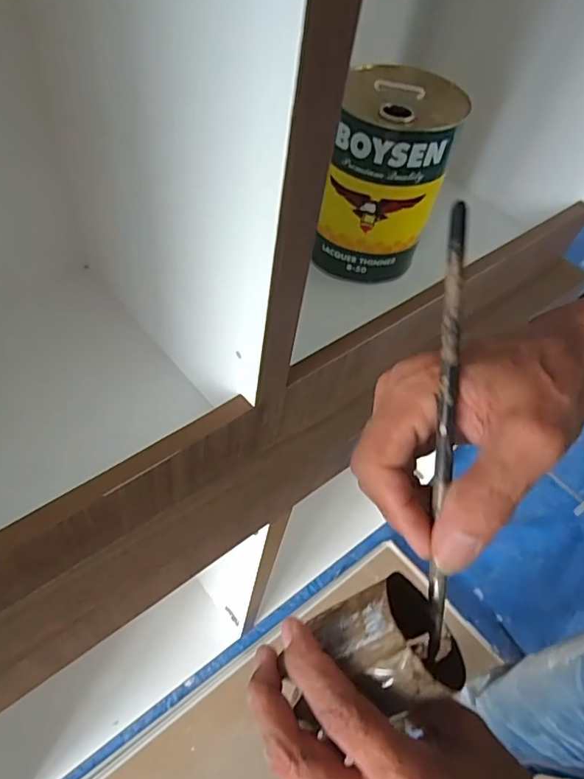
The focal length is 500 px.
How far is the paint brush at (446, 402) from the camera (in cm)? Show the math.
Opposite edges: (458, 201), (432, 659)
Actual size across the line of sight ≈ 20.1 cm
Size in the image = √((458 − 432)² + (659 − 201)²) = 459 px
Distance from the camera = focal length × actual size ÷ size in the image = 500 × 20.1 ÷ 459 = 21.9 cm
